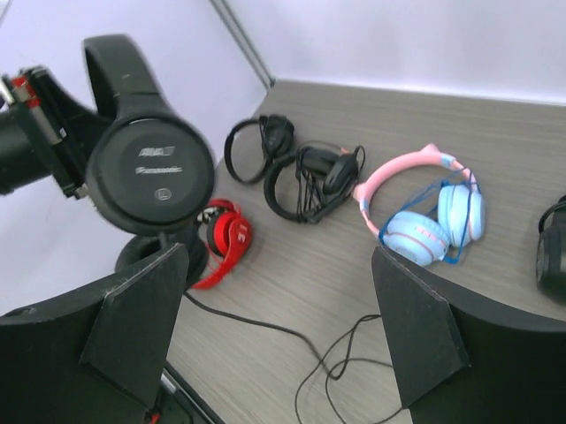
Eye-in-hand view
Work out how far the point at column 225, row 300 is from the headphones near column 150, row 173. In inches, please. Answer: 20.1 in
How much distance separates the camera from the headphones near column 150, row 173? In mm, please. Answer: 187 mm
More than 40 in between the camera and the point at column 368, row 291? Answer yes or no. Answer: no
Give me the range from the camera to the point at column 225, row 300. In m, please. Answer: 0.659 m
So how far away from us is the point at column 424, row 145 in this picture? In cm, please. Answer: 63.3 cm
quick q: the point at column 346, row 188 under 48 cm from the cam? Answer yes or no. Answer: no
